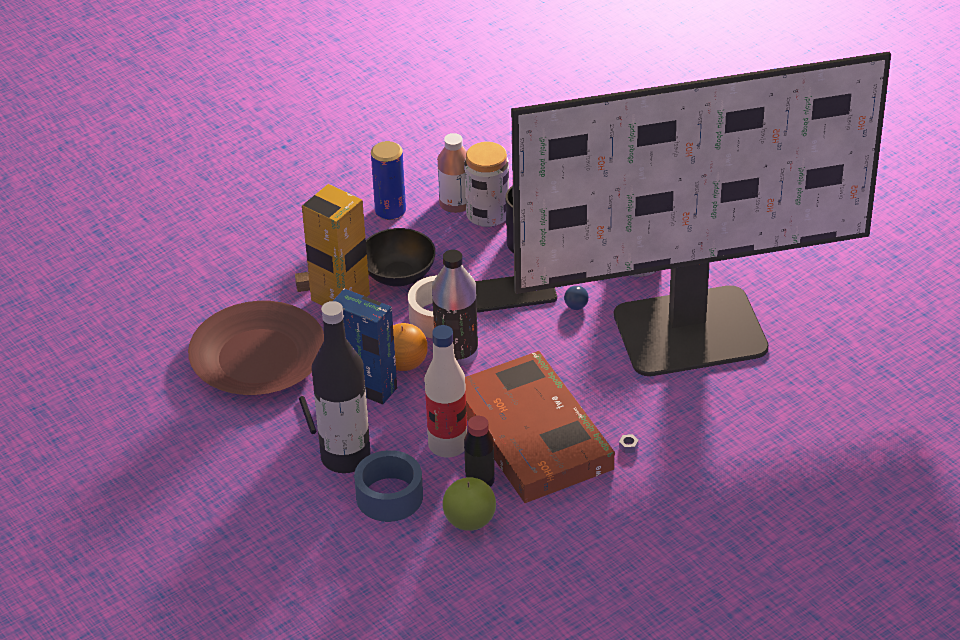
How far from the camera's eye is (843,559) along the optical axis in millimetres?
3268

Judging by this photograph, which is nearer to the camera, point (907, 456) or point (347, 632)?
point (347, 632)

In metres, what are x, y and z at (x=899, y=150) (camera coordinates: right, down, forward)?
(0.729, -0.295, 3.953)

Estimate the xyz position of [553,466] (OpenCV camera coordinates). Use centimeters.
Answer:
(10.9, 21.7, 336.2)

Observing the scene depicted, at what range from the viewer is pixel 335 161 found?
13.020ft

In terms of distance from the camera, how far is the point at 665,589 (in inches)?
127.34

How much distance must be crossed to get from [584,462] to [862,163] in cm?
62.6

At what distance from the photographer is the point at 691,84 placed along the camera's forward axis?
3284 millimetres

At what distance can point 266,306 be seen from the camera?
3665mm

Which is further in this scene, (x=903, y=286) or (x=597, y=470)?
(x=903, y=286)

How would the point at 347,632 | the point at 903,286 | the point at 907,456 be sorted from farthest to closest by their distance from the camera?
the point at 903,286 > the point at 907,456 > the point at 347,632

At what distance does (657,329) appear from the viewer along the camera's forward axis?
3.618 meters

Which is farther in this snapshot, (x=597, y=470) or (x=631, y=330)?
(x=631, y=330)

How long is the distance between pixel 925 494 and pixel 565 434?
53.9 centimetres

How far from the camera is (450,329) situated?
330.5 centimetres

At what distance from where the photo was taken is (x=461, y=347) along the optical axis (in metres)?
3.554

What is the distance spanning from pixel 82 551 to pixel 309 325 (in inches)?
21.67

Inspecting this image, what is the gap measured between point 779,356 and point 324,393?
750 mm

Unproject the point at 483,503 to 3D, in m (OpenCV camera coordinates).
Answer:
(0.005, 0.265, 3.283)

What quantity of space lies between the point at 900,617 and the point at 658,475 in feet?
1.403

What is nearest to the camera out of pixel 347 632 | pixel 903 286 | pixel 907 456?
pixel 347 632

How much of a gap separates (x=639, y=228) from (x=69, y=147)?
1133 millimetres

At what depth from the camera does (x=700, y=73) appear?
413.0 cm
